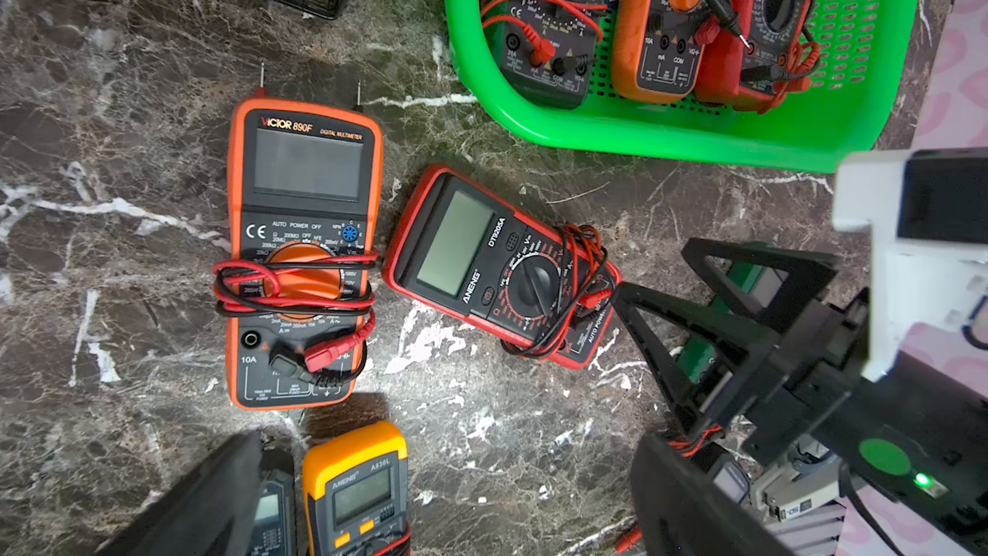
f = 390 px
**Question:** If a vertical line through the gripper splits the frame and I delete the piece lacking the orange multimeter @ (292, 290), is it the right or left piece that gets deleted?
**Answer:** right

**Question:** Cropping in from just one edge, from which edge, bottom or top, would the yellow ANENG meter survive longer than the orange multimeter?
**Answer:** top

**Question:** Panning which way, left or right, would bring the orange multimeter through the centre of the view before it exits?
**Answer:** left

